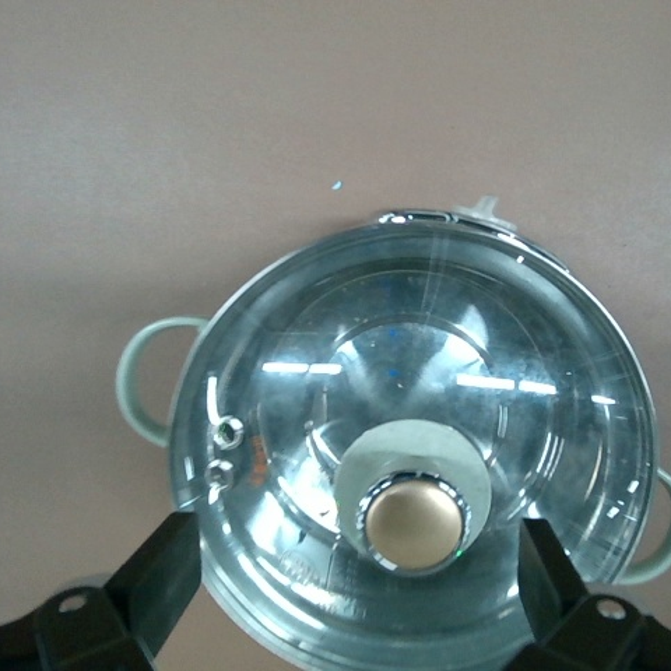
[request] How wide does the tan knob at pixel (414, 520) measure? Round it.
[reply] approximately 4 cm
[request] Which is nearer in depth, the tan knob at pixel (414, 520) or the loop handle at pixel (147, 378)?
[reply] the tan knob
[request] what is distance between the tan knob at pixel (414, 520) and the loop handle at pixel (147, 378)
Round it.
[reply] approximately 27 cm
